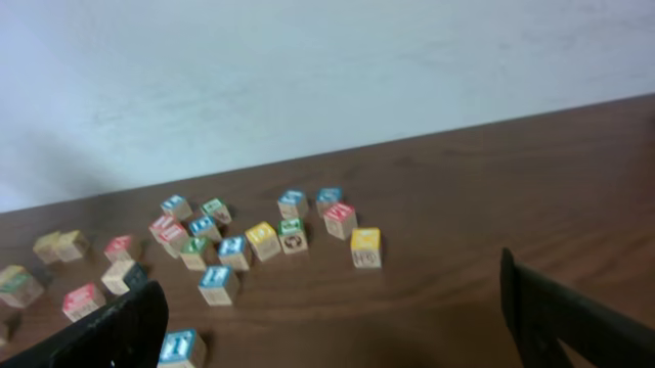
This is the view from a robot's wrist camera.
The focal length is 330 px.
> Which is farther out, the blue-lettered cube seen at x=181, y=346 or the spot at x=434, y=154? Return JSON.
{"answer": "spot at x=434, y=154"}
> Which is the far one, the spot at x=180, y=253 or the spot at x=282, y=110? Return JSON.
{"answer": "spot at x=282, y=110"}
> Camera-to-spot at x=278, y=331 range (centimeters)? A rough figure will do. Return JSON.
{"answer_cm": 33}
